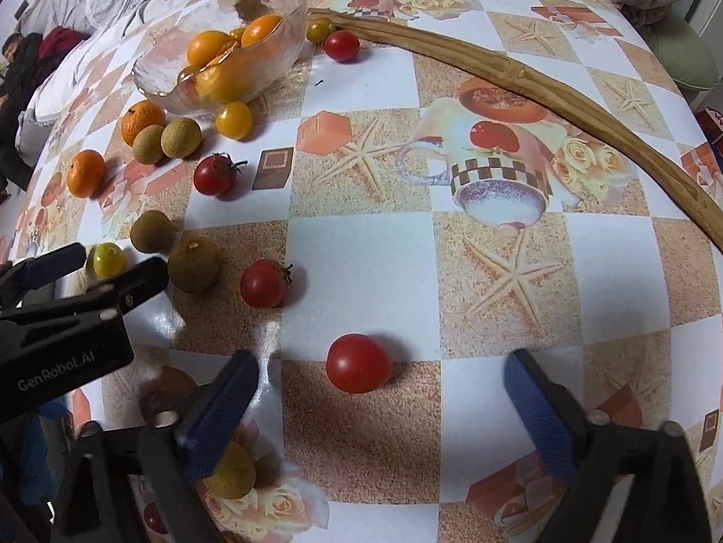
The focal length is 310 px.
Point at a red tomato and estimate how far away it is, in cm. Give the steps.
Position in the image: (359, 363)
Edges: (333, 341), (380, 388)
Size in the image = sqrt((380 - 333)**2 + (388 - 341)**2) = 66 px
Actual size ~ 2.4 cm
Depth = focal length * actual size / size in the image = 310 * 2.4 / 66 = 11.3 cm
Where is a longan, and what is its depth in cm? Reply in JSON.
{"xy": [232, 473], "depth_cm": 9.5}
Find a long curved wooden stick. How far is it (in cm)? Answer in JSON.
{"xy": [565, 92], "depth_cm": 13.9}
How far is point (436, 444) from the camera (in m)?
0.109
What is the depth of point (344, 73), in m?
0.164
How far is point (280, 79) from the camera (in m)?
0.168
